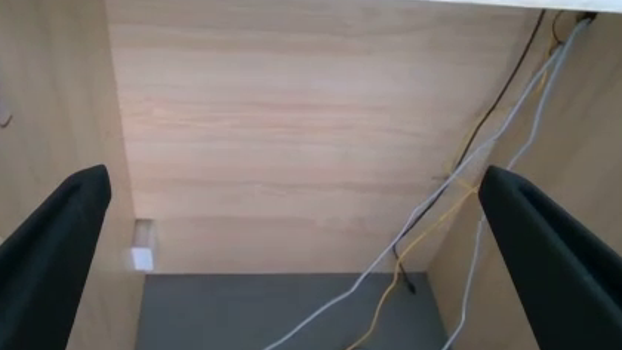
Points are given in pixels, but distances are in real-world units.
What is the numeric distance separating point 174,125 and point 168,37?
16.9 cm

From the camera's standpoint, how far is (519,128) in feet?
3.12

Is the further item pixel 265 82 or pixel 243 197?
pixel 243 197

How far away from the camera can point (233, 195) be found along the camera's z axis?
3.313 feet

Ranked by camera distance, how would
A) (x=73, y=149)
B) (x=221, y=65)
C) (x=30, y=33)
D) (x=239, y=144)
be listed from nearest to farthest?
(x=30, y=33) → (x=73, y=149) → (x=221, y=65) → (x=239, y=144)

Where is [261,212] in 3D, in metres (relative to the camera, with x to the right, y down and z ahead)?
(-0.112, 0.086, 1.059)

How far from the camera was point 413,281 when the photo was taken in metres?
1.26

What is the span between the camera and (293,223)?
1.10 m

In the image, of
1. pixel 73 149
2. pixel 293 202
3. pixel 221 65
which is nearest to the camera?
pixel 73 149

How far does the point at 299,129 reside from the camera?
0.92 meters

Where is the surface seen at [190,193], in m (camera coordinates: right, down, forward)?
(-0.251, 0.041, 0.987)

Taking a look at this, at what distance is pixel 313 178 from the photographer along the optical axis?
101.2 centimetres

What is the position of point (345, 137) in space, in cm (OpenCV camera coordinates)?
(6.2, -6.9, 95.1)

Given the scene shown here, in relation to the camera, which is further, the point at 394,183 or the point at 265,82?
the point at 394,183

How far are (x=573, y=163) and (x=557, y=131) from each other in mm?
64

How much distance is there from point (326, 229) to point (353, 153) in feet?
0.75

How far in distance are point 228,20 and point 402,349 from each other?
819mm

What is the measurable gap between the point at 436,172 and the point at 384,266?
1.044ft

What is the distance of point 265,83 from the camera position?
841 millimetres

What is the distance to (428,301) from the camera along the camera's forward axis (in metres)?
1.23

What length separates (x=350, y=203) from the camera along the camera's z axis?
108.4 centimetres

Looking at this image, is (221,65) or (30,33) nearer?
(30,33)

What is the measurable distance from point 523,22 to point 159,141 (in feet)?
2.13
